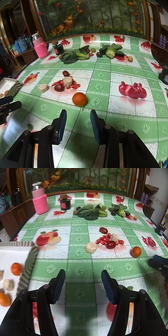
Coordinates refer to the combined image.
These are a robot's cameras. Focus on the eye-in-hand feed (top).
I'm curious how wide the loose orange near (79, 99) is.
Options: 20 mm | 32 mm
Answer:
32 mm
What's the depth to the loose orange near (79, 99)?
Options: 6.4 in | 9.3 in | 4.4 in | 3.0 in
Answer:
6.4 in
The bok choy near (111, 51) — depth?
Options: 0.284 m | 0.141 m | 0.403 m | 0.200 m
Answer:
0.284 m
